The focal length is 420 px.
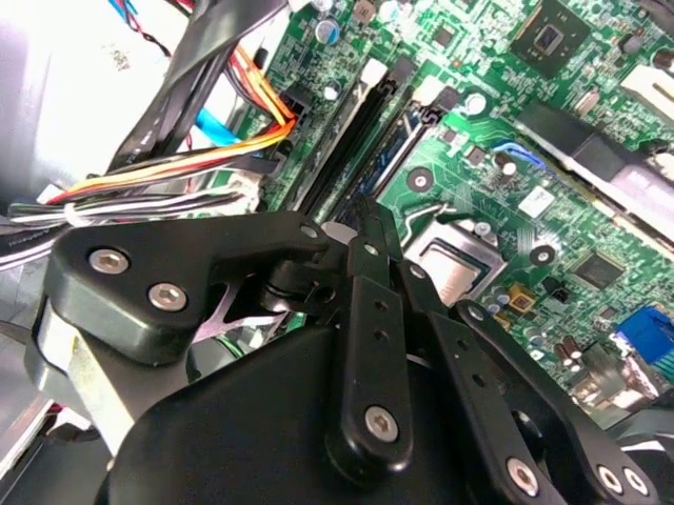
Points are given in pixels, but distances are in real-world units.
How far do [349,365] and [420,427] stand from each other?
1.9cm

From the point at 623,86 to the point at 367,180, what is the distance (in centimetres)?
10.7

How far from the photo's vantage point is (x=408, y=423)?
68 millimetres

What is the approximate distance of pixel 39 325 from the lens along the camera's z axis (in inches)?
3.10

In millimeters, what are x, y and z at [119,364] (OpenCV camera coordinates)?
(-37, 20, 71)

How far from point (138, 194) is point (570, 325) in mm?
224

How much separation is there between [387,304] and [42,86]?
0.196 m

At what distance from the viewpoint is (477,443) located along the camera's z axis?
0.071m

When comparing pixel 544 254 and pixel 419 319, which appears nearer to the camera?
pixel 419 319

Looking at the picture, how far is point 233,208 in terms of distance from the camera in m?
0.173

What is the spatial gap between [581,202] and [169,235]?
181 millimetres

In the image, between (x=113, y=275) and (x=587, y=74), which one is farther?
(x=587, y=74)

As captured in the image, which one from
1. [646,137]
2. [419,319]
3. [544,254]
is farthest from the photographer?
[544,254]

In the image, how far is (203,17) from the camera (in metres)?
0.102

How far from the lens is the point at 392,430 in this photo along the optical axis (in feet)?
0.214

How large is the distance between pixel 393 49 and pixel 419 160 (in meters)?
0.047

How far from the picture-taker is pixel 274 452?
6.1cm

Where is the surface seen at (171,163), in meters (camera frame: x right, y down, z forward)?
(-0.054, -0.028, 0.135)

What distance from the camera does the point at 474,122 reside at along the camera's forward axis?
174mm

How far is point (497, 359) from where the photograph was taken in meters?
0.109

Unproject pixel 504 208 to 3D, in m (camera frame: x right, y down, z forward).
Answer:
(0.079, -0.019, 0.194)

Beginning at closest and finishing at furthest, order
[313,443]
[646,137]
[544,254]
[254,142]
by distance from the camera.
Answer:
[313,443]
[254,142]
[646,137]
[544,254]

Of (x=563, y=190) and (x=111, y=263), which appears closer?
(x=111, y=263)
